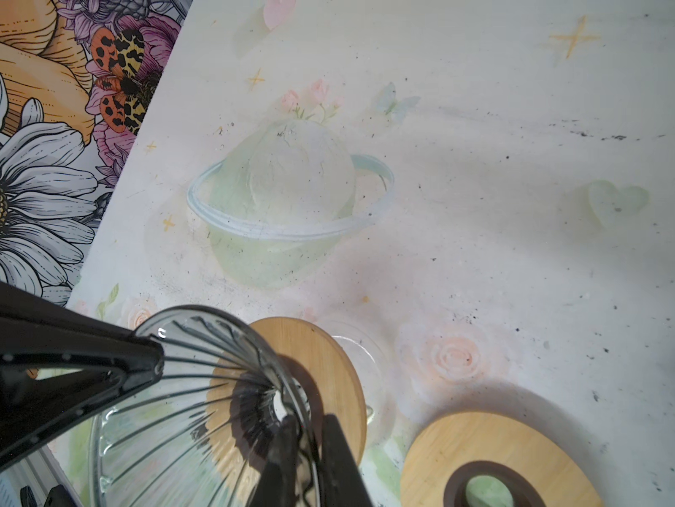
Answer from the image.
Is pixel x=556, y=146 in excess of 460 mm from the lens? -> no
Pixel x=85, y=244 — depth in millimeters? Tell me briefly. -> Estimated at 473 mm.
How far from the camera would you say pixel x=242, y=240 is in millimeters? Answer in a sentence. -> I'd say 334 mm.
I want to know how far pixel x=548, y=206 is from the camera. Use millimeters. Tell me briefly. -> Approximately 246 mm.
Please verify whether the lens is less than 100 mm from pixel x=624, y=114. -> no
